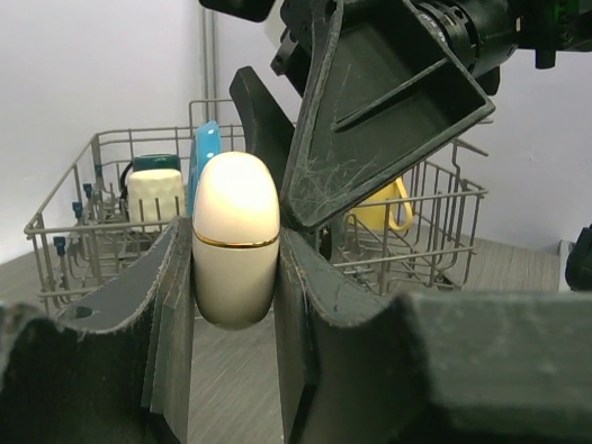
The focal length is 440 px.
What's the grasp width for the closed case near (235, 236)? 0.021 metres
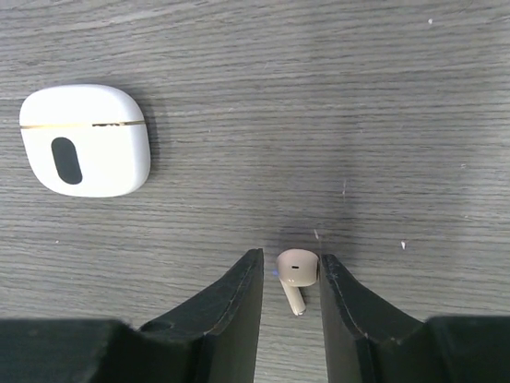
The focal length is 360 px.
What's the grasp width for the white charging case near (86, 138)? 0.050 metres
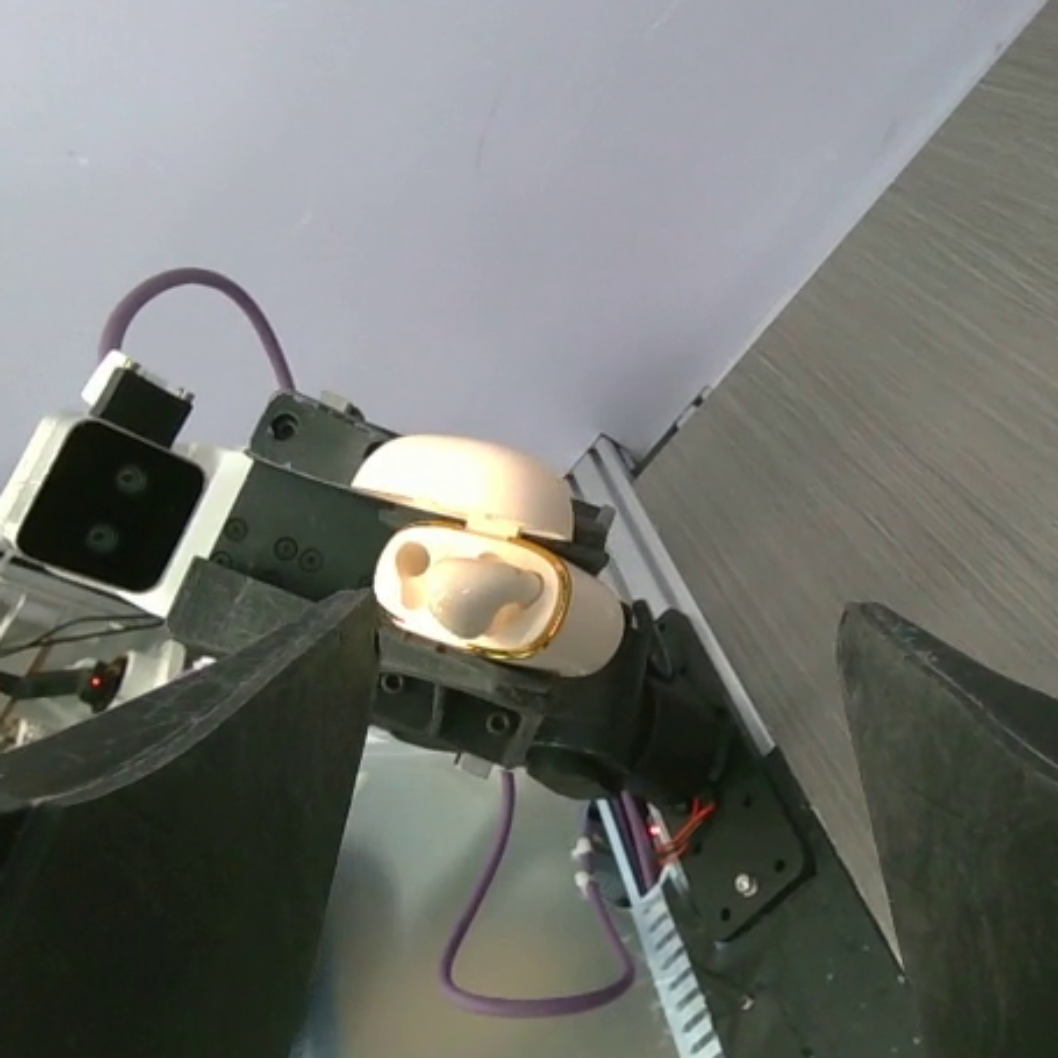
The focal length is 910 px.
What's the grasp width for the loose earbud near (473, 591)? 0.017 metres
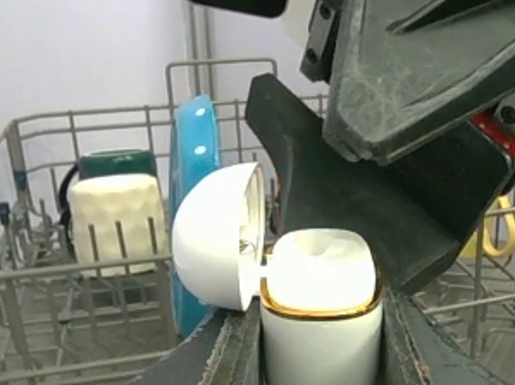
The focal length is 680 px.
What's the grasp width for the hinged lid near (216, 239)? 0.018 metres
